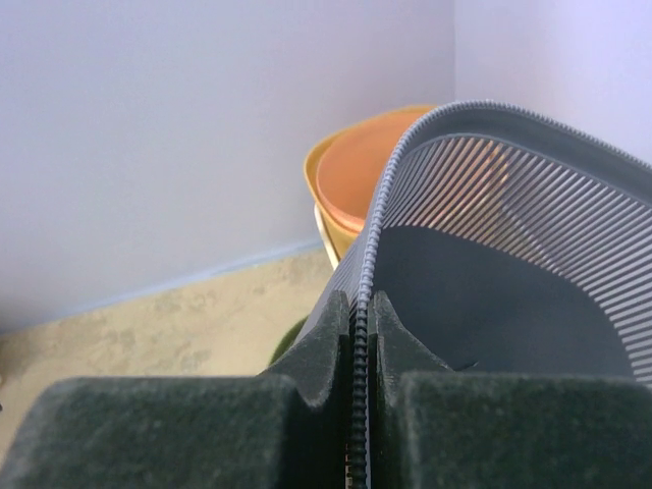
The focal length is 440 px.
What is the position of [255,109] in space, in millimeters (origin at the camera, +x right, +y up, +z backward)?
(-115, 221, -736)

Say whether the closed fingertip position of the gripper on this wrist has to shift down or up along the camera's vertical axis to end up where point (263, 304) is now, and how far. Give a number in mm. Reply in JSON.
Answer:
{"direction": "down", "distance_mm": 99}

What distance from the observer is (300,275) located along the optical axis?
0.905 metres

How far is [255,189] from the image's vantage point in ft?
2.774

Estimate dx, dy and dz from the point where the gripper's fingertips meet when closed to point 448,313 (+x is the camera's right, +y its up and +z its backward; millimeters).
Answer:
(55, -19, -83)

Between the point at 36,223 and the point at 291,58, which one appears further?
the point at 36,223

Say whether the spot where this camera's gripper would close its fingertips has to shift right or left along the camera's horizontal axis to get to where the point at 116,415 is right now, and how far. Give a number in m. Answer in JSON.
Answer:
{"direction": "left", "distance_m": 0.027}

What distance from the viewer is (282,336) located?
32.04 inches

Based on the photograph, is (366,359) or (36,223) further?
(36,223)

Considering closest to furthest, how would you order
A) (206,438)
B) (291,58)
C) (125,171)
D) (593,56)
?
(206,438) < (593,56) < (291,58) < (125,171)

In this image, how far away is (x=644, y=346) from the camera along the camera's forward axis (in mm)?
221

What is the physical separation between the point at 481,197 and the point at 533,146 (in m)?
0.036

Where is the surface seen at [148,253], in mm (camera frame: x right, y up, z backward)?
(-351, -18, -905)

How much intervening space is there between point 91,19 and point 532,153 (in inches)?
24.76

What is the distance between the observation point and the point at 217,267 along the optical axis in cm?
96.0

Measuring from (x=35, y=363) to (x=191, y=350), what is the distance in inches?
12.96

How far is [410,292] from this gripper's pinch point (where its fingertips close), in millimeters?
81

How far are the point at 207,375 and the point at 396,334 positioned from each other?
2.507 feet

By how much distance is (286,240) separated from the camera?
0.947 meters

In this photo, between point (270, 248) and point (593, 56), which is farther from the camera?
point (270, 248)

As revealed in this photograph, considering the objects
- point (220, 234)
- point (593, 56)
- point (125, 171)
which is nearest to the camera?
point (593, 56)

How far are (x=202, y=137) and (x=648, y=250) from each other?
2.230 feet

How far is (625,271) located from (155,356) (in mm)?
815

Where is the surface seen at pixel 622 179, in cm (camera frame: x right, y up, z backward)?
(15.3, 3.4, -21.4)

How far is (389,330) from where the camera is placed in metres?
0.102

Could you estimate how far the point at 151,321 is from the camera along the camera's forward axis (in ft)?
2.990

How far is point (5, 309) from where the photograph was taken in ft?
3.086
